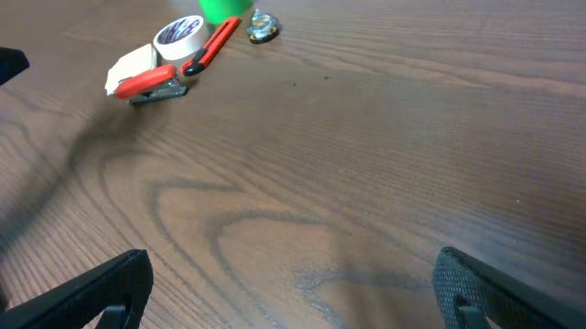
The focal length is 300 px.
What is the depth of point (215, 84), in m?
0.397
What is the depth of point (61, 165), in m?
0.387
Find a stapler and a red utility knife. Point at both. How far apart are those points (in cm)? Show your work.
Stapler: pixel (153, 86), depth ≈ 39.5 cm
Red utility knife: pixel (196, 64), depth ≈ 42.6 cm
Gap in the image plane ≈ 6.2 cm
Depth gap = 42.6 - 39.5 = 3.1 cm
Distance = √(gap in the image plane² + depth gap²) = √(6.2² + 3.1²) = 6.9 cm
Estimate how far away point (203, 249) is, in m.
0.246
